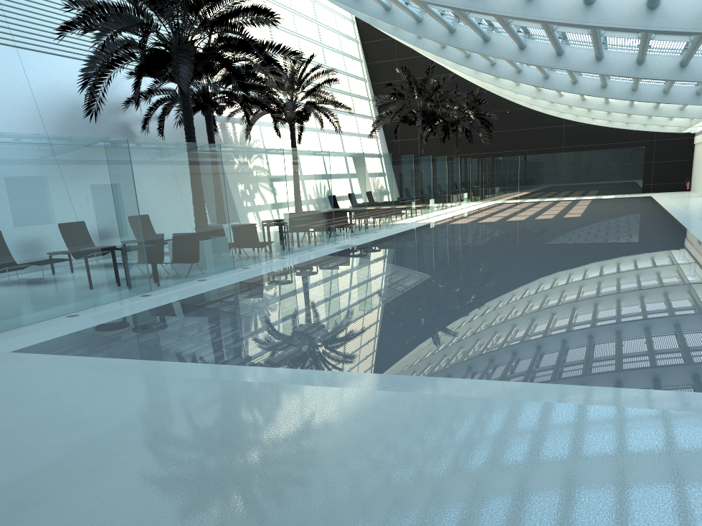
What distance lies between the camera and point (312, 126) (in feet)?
112

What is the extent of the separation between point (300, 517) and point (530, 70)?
22188 mm

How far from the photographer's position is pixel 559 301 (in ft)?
28.5

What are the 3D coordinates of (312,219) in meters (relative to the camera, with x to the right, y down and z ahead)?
(-1.06, -1.17, 18.02)

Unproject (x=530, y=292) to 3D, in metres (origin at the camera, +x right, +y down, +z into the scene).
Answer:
(2.70, 0.45, 9.46)

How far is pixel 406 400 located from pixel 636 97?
20144 mm

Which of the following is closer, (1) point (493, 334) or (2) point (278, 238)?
(1) point (493, 334)

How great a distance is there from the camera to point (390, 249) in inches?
665

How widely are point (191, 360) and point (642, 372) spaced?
14.8 ft

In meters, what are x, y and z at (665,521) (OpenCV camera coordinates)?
(1.56, 1.26, 2.91)

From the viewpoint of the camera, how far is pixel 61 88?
62.6 feet

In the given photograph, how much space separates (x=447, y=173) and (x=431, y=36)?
48.4 ft

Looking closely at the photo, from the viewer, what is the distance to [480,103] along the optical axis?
38.4 meters

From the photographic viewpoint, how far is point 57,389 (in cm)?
581

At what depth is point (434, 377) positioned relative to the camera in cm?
561

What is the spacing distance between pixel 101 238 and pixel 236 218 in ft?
13.6

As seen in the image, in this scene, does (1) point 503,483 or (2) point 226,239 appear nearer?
(1) point 503,483

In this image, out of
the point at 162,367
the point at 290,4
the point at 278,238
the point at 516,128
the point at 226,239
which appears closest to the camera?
the point at 162,367

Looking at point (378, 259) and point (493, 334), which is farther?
point (378, 259)

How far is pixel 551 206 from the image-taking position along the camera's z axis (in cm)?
3256

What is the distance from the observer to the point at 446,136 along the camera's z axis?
41.8m

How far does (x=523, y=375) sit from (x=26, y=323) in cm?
722

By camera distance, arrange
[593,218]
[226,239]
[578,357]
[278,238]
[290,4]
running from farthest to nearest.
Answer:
[290,4] > [593,218] > [278,238] > [226,239] > [578,357]
